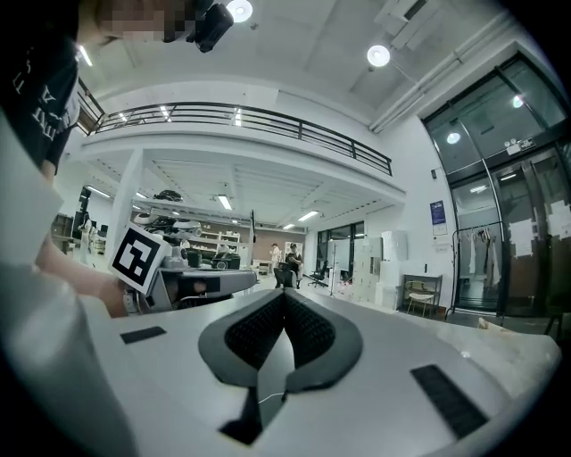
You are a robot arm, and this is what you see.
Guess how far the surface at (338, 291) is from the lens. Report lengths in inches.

149.5 inches.

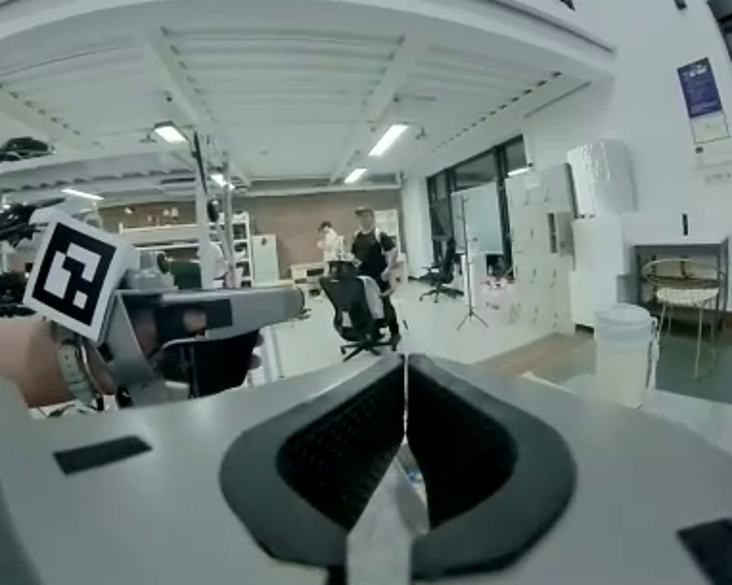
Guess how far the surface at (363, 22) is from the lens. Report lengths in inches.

47.3 inches.

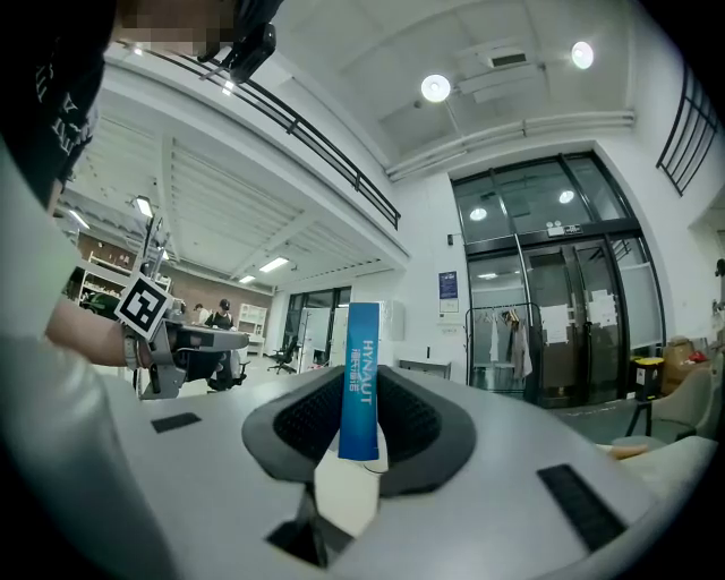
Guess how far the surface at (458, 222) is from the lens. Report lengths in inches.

107.5 inches.

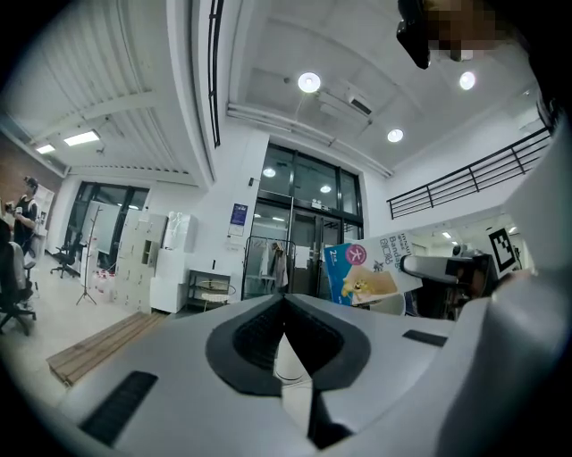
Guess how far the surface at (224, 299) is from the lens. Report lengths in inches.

65.2 inches.

